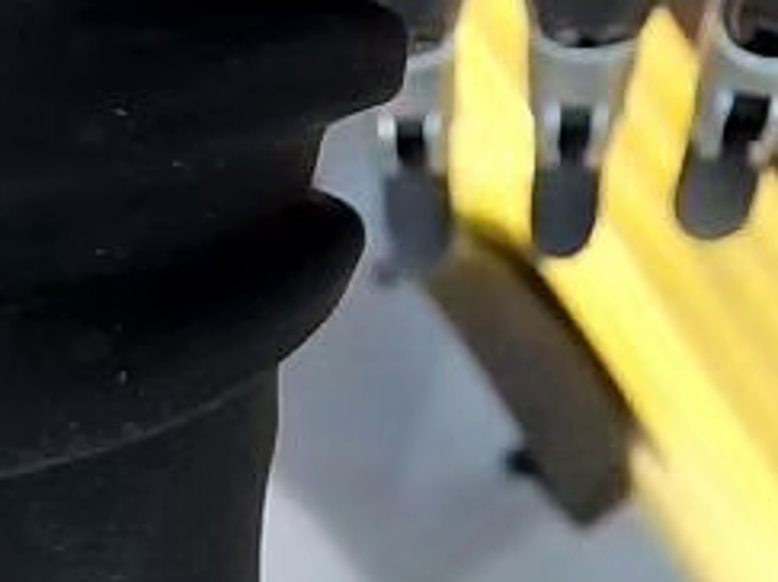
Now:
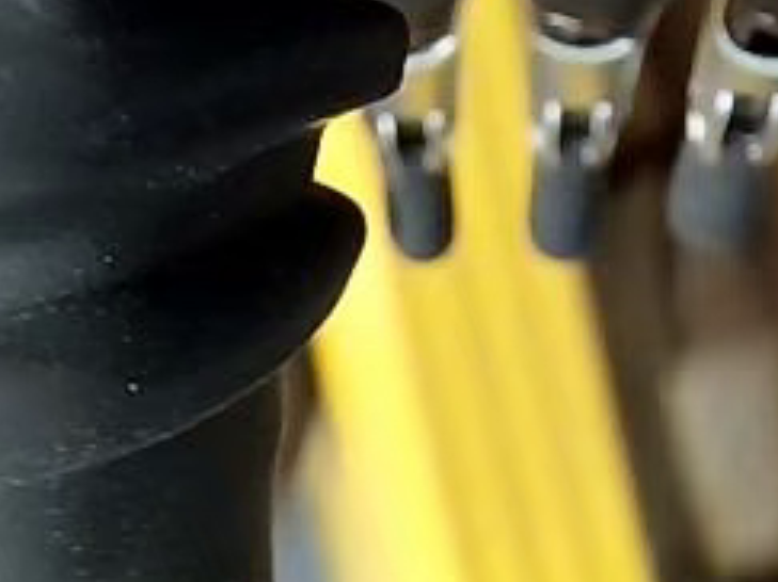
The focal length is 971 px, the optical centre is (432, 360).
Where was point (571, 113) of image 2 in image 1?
on the gripper
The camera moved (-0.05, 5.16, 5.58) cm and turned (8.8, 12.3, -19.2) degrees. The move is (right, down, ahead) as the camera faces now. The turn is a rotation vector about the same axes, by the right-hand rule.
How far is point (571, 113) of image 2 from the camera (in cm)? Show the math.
In image 1: it moves with the camera, so can't triangulate
Depth by eye ≈ 16.1 cm
